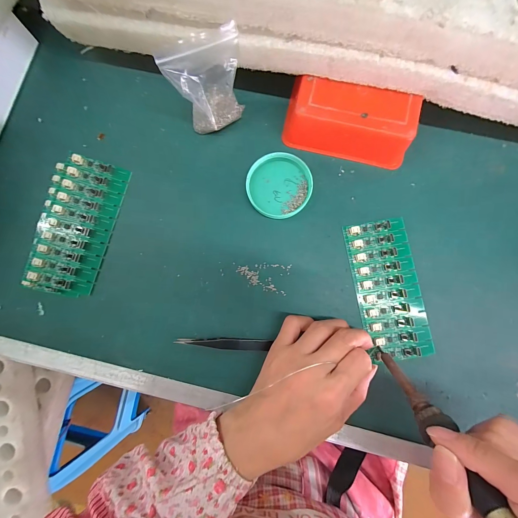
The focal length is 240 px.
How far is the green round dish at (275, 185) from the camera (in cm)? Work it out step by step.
Edge pixels: (245, 185), (313, 185)
True size ~ 7.1 cm
Apparent size = 313 - 245 = 68 px
Depth = focal length * true size / apparent size = 240 * 7.1 / 68 = 25.1 cm
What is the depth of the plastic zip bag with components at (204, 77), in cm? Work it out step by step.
Edge pixels: (190, 36), (234, 122)
True size ~ 9.1 cm
Apparent size = sqrt((234 - 190)**2 + (122 - 36)**2) = 97 px
Depth = focal length * true size / apparent size = 240 * 9.1 / 97 = 22.5 cm
